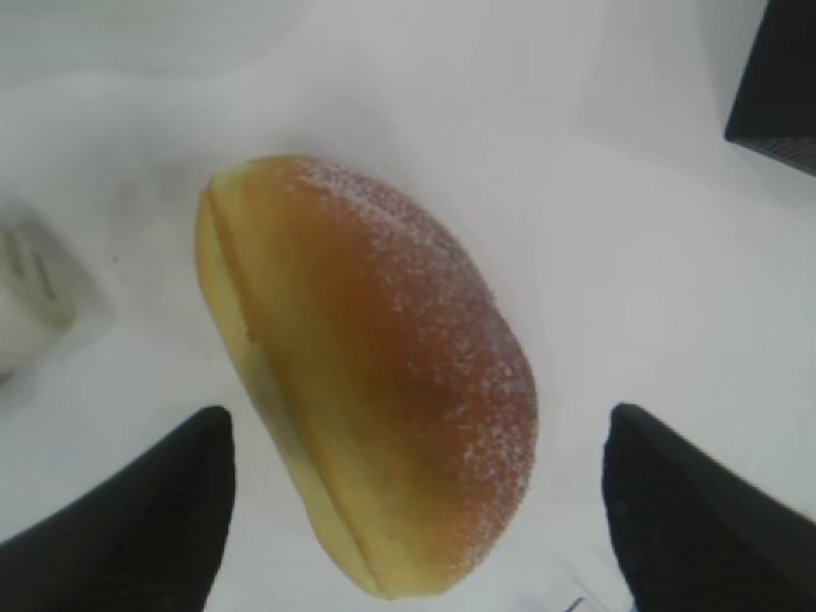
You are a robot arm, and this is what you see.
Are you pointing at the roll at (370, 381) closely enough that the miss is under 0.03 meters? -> Yes.
